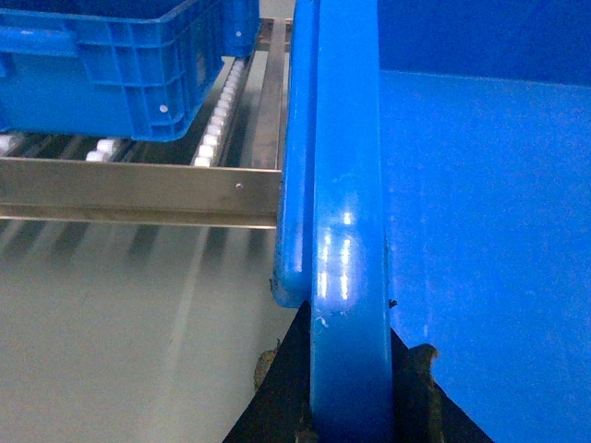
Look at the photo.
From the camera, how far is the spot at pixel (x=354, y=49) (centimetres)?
Looks like 9.1 centimetres.
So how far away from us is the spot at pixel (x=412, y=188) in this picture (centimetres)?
26.2 centimetres.
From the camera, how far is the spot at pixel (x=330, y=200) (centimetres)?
I'd estimate 7.9 centimetres.
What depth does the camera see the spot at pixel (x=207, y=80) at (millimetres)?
Maybe 681 millimetres.
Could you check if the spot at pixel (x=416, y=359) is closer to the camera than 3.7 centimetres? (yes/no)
no
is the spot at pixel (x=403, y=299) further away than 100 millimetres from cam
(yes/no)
yes
